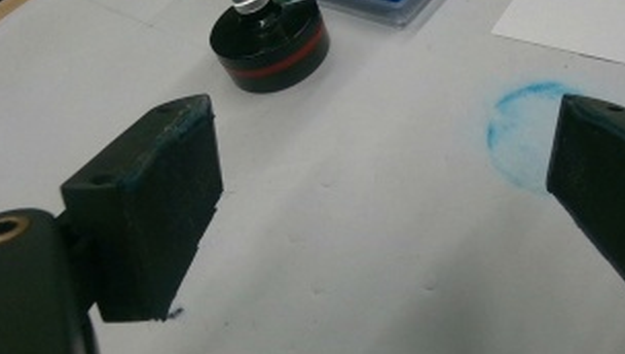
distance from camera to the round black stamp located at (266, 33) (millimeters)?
roughly 192 mm
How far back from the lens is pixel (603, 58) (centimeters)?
roughly 15.5 cm
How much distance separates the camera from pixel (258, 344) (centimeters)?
roughly 14.3 cm
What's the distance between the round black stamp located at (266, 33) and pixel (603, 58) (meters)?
roughly 0.136 m
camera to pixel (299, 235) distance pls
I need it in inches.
roughly 6.3 in
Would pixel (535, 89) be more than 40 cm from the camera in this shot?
no
